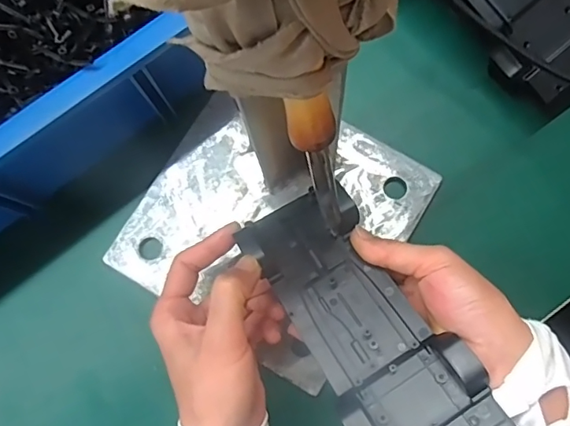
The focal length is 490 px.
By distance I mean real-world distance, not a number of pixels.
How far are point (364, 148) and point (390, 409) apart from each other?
0.20m

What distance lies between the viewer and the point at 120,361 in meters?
0.39

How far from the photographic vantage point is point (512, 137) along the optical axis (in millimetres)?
400

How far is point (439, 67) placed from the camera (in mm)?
410

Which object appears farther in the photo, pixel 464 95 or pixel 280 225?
pixel 464 95

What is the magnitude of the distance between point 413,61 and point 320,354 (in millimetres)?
259

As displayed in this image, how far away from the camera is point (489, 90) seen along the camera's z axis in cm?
40.1

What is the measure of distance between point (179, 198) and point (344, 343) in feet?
0.60

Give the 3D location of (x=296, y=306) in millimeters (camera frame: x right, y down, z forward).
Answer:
(8, 59, 311)

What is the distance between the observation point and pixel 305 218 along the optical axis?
13.42 inches

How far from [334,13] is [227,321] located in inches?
7.03

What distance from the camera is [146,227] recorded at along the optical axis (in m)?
0.40

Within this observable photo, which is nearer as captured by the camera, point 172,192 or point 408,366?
point 408,366

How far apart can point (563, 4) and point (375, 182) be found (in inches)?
7.53

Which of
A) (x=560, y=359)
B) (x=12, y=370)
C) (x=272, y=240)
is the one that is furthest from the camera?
(x=12, y=370)

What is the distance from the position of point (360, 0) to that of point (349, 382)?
8.09 inches

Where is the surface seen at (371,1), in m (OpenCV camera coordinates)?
(0.030, -0.073, 0.171)

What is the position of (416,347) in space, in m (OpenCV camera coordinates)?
(0.077, 0.079, 0.284)

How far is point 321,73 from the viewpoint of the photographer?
0.658ft

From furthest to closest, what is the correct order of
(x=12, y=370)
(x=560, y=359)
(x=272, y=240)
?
1. (x=12, y=370)
2. (x=272, y=240)
3. (x=560, y=359)

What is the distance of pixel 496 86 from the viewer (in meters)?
0.40

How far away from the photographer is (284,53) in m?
0.17

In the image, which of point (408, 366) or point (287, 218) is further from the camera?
point (287, 218)
